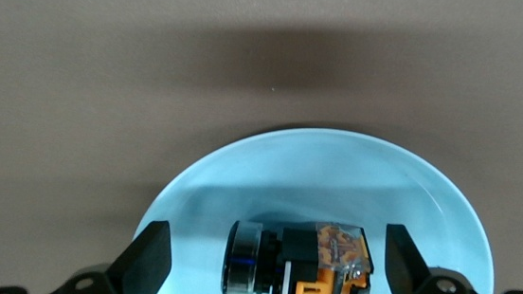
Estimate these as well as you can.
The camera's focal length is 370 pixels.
Determine whether a 42 mm forward translation of the gripper leaves the fingertips short of the point level with the light blue plate seen at (313, 155).
A: Yes
B: No
Answer: B
Horizontally in the frame, is the light blue plate seen at (313, 155) to the right or left of the hand?
A: right
B: left
Answer: A
What is the camera-frame offset (left/right, up/down, forward/back) of the orange switch seen at (298, 273) relative to the light blue plate seen at (313, 155)?
A: 7 mm to the left, then 49 mm up, then 19 mm back
B: 7 mm to the left, then 49 mm down, then 19 mm back
Answer: B
